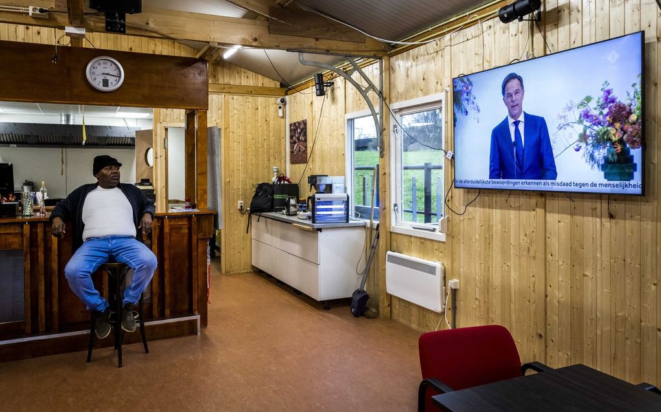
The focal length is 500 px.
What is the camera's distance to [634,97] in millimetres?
2678

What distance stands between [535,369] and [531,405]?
44cm

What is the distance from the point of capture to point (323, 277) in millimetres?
5359

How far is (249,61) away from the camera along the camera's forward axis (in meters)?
7.02

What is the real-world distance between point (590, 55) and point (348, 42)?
2.43m

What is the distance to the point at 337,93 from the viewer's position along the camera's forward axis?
610 cm

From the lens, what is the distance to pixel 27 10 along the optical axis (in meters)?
3.89

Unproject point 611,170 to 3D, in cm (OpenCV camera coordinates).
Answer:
(159, -20, 280)

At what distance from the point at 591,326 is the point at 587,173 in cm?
95

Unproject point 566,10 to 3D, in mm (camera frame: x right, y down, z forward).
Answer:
(1499, -1245, 3154)

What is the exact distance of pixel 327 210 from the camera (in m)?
5.52

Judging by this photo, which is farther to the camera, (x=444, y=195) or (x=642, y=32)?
(x=444, y=195)

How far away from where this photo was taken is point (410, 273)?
4594mm

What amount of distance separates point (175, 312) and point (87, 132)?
19.2ft

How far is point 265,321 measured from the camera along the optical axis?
5.03 meters

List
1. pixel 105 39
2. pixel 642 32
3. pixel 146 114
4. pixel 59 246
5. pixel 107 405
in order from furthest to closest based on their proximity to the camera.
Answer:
pixel 146 114
pixel 105 39
pixel 59 246
pixel 107 405
pixel 642 32

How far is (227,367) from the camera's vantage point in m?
3.80

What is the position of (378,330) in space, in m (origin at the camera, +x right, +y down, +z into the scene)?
(0.45, 1.18, 4.71)

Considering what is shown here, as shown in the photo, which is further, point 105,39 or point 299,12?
point 105,39

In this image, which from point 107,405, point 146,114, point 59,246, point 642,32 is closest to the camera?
point 642,32

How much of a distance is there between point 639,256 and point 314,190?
14.3 ft

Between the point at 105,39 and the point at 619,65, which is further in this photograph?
the point at 105,39

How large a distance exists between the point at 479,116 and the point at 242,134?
4.45 meters
